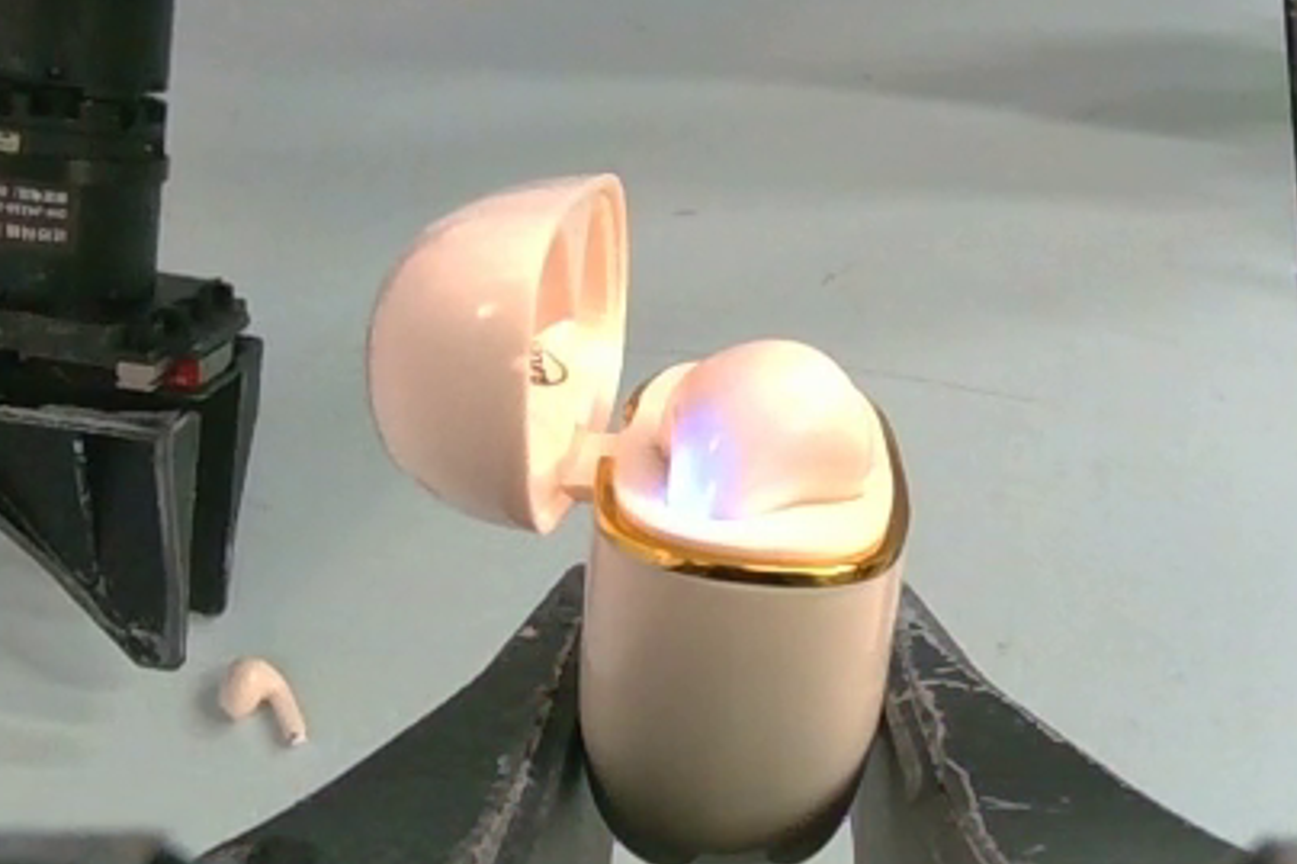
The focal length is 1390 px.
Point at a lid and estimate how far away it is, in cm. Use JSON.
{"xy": [496, 319], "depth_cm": 8.9}
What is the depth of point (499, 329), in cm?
8.9
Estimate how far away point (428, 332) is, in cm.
9.0
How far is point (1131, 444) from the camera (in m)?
0.468
